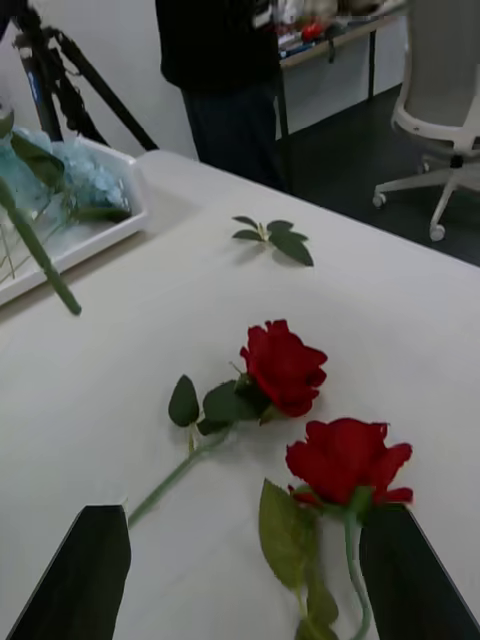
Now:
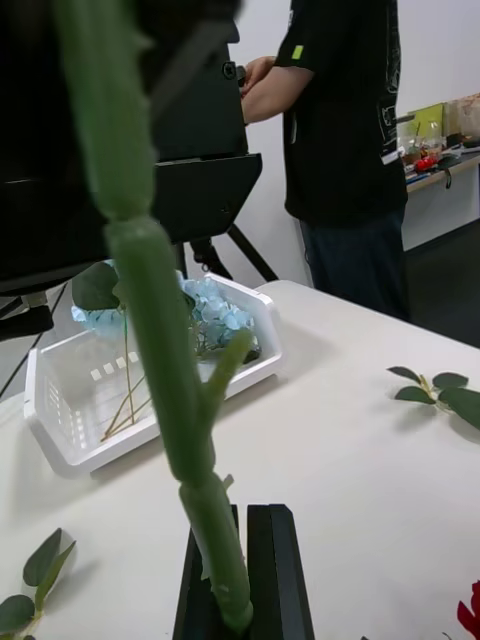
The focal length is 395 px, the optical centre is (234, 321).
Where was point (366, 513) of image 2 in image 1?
[202, 318]
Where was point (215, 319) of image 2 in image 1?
[85, 181]
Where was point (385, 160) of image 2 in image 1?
[257, 22]
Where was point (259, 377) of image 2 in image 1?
[128, 232]
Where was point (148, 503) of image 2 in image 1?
[33, 335]
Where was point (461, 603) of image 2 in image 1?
[243, 347]
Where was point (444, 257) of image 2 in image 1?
[331, 138]
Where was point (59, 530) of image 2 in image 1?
out of view
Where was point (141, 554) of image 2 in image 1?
[30, 367]
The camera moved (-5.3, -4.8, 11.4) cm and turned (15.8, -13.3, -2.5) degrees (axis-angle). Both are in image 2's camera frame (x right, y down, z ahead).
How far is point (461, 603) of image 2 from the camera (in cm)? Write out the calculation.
In image 1: (243, 347)
Lens distortion: small
With the camera's turn undone = (243, 347) rotated by (-15.8, 13.3, 2.5) degrees = (337, 467)
Parallax in y = 467 - 603 = -136 px
Pixels from centre = 467 - 321 = 146 px
Depth = (focal length * move down - pixels from centre * move ahead) / parallax = (395 * (-4.8) - 146 * 11.4) / (-136) = (-1896 - 1664.4) / (-136) = -3560.4 / (-136) = 26.2 cm
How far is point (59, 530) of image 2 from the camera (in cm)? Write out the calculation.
In image 1: out of view, so can't triangulate
Depth ≈ 45.2 cm
